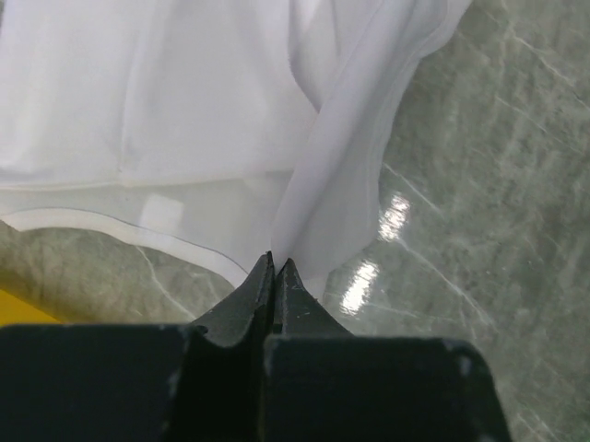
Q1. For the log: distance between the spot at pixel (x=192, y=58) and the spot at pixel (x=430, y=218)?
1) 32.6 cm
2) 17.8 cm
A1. 2)

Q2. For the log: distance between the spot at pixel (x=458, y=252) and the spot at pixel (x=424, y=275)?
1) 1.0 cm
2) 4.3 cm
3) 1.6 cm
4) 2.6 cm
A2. 4)

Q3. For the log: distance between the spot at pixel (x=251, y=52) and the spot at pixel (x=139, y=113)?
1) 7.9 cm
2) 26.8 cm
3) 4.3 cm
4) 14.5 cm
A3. 1)

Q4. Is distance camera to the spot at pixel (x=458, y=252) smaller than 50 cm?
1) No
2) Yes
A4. 2)

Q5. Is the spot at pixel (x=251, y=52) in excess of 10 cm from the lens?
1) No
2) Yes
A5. 2)

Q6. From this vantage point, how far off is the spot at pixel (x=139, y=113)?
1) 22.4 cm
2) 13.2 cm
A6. 1)

